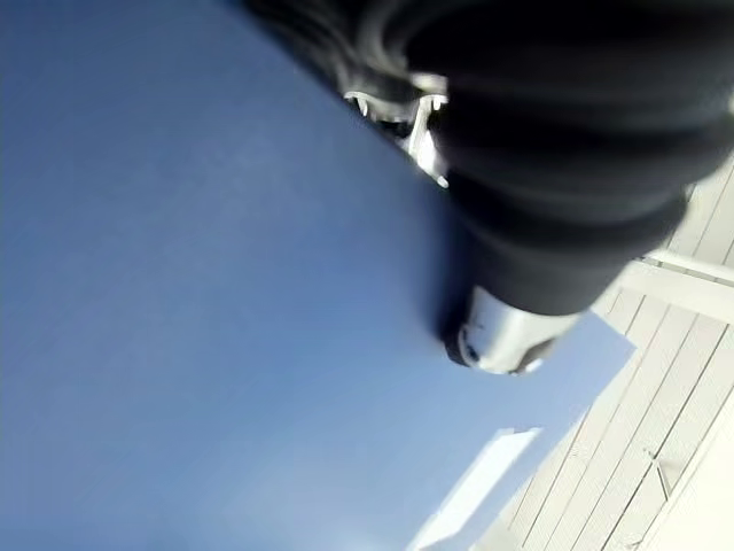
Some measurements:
What is the direct line distance between the spot at pixel [262, 335] and the spot at pixel [296, 136] (millimetres)? Digits only. Answer: 34
Measure the straight-line distance from the spot at pixel [428, 470] to the spot at pixel [362, 268]. In millimetres, please. Digits only. Answer: 78
how much behind the spot at pixel [294, 401] is the spot at pixel [428, 470]
In millimetres, please. Digits only. Answer: 37
